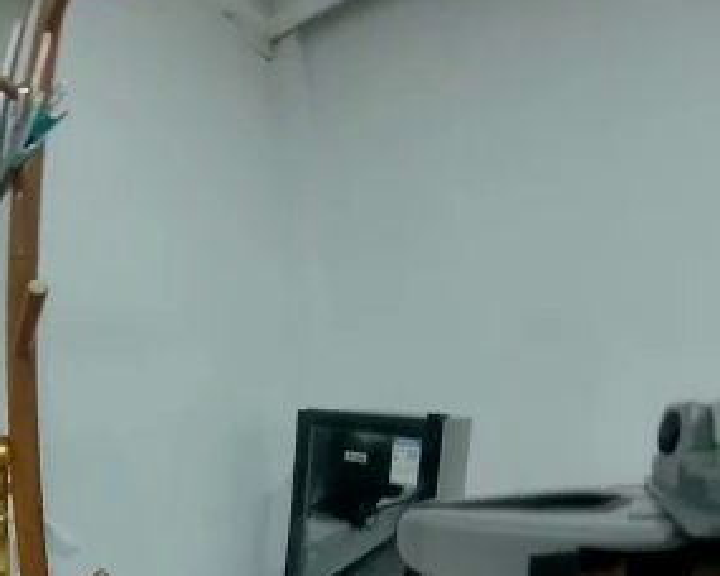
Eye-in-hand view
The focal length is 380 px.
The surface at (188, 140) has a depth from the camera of 124 cm.
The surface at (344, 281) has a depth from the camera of 148 cm.
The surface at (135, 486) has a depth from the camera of 81 cm.
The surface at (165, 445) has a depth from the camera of 93 cm.
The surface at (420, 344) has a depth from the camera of 132 cm.
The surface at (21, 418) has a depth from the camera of 25 cm.
